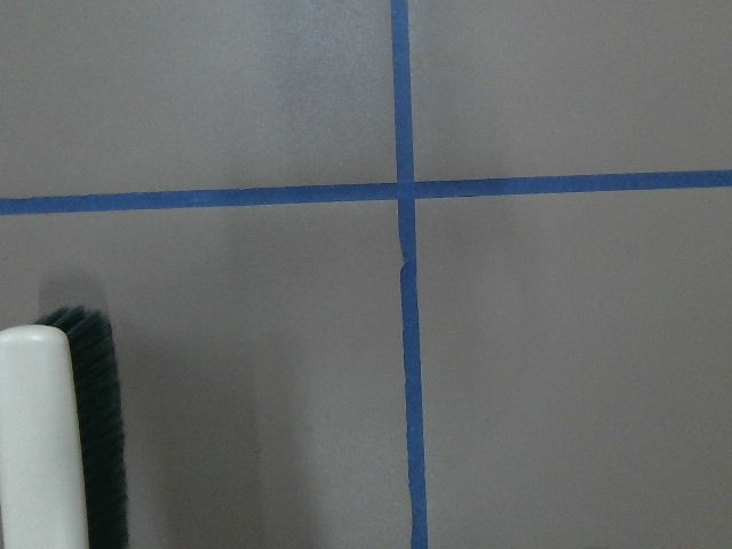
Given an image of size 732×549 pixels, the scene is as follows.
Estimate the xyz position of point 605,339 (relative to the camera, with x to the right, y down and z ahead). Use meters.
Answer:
(0.142, 0.039, 0.314)

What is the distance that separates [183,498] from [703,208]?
35.2 centimetres

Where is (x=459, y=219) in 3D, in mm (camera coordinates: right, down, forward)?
(54, -32, 311)

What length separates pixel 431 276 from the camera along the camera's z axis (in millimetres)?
311

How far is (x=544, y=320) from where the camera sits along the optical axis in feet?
1.028

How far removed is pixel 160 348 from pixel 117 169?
0.107 m

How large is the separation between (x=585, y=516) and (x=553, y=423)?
0.194 ft

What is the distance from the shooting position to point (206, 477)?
12.23 inches

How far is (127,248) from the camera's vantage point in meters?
0.308

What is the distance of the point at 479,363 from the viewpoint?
1.026ft

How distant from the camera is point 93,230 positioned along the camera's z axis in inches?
12.10

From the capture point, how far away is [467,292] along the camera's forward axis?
312 millimetres

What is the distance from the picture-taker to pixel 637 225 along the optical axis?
31.3cm

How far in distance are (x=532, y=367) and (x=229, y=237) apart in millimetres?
194

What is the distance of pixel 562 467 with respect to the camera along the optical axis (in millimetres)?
315

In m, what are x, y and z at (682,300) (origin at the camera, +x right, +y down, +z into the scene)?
(0.188, 0.016, 0.315)

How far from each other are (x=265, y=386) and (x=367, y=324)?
7.0 centimetres

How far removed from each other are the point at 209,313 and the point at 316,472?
11.3cm
